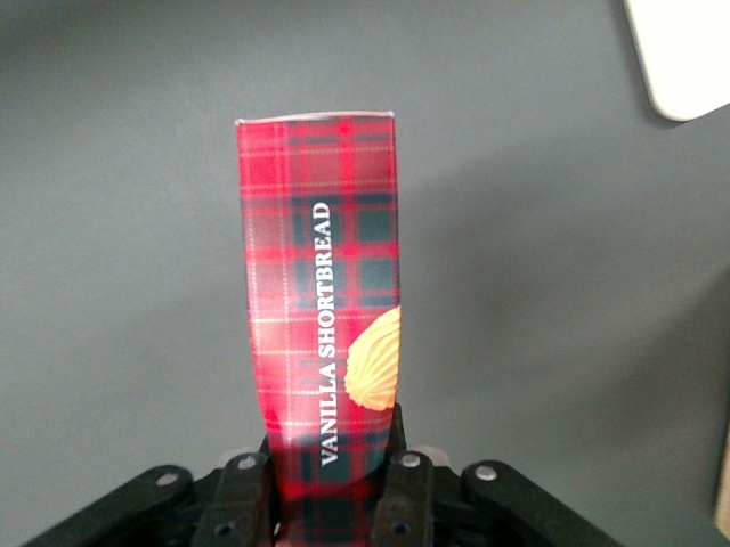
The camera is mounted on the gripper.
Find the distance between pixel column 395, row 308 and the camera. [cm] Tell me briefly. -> Approximately 11.4cm.
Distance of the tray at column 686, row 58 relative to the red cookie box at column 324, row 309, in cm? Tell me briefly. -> Roughly 46.8cm in a straight line.
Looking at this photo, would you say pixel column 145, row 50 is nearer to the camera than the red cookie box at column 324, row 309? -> Nope.
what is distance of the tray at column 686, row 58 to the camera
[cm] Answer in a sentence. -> I'd say 40.3cm.
